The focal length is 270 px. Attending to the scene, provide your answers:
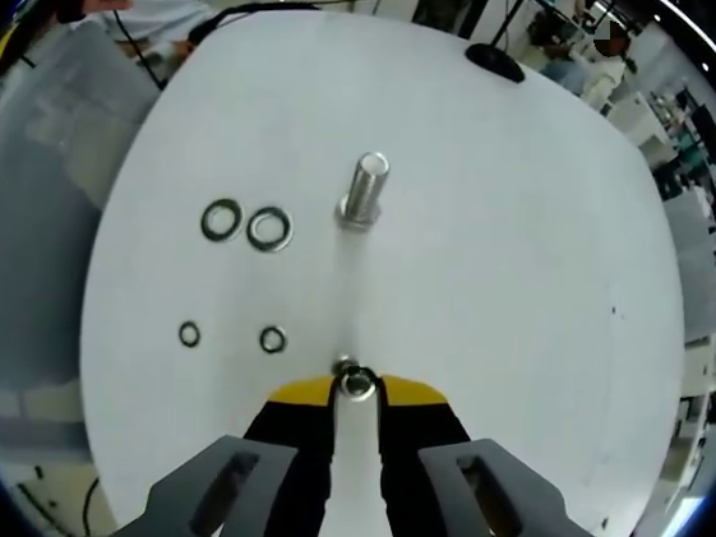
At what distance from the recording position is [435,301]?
0.195 m

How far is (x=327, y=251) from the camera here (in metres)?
0.192

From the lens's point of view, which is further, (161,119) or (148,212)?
(161,119)

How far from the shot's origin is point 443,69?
280 millimetres

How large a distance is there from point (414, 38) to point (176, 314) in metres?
0.463

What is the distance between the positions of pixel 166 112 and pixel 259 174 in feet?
0.524

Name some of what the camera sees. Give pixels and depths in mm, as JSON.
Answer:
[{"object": "small bolt", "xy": [355, 383], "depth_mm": 119}]

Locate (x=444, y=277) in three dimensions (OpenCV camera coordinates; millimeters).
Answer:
(67, 7, 201)

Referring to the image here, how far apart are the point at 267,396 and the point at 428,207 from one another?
0.188 m

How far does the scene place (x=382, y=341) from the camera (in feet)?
0.597

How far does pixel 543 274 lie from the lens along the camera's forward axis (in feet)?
0.720

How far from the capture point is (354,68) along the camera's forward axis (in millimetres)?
252

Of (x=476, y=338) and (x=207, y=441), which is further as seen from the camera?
(x=476, y=338)

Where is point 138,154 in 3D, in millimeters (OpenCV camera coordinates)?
(-221, -113, 188)

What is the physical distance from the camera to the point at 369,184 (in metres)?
0.148

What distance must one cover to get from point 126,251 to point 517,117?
46.8cm

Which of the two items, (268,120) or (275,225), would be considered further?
(268,120)

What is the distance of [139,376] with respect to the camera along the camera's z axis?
0.475 feet
